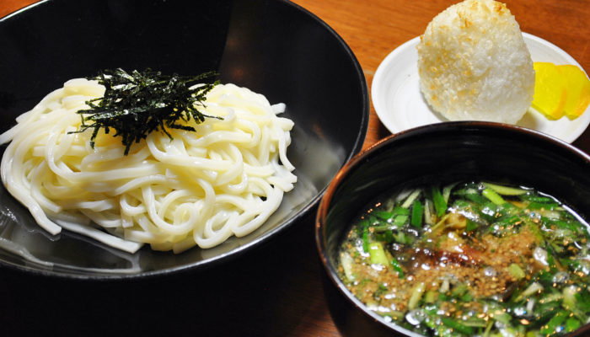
the dried seaweed garnish @ <146, 104> camera depth: 45.1 centimetres.
the chopped green onion @ <505, 189> depth from viewpoint: 38.0 centimetres.
the yellow pickled radish @ <549, 90> distance from viewpoint: 50.1 centimetres.
the point at <124, 111> or the point at <463, 194> nearer camera: The point at <463, 194>.
